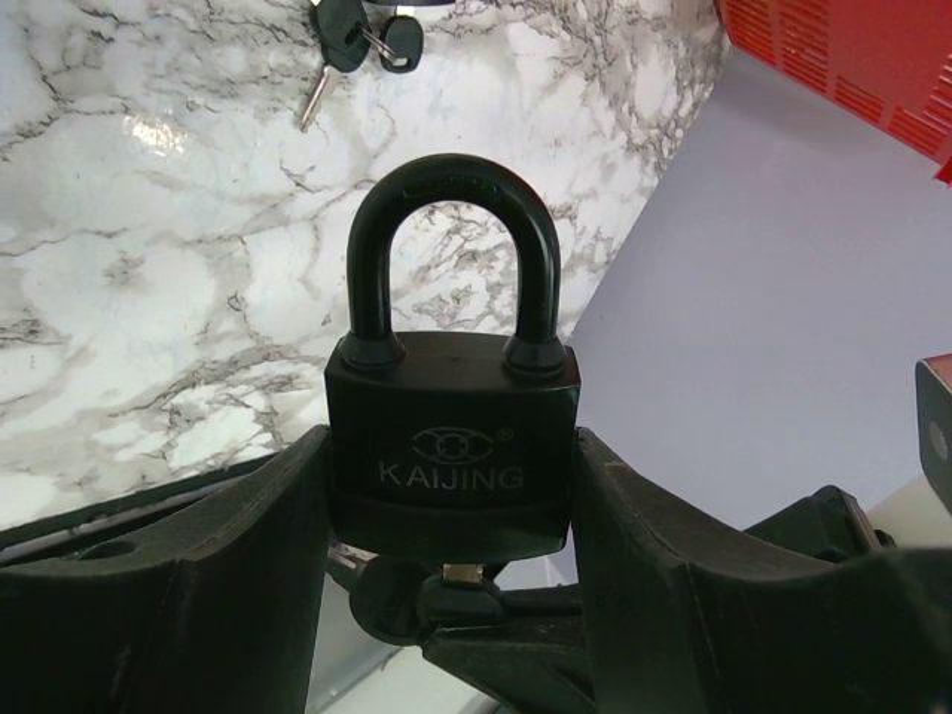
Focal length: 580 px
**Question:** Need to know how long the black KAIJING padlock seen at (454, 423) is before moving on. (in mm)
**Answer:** 83

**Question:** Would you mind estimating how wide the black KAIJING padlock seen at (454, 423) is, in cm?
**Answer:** 5.0

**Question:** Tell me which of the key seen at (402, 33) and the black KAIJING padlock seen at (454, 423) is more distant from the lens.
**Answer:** key

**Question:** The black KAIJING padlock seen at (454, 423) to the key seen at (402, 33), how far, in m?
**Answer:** 0.212

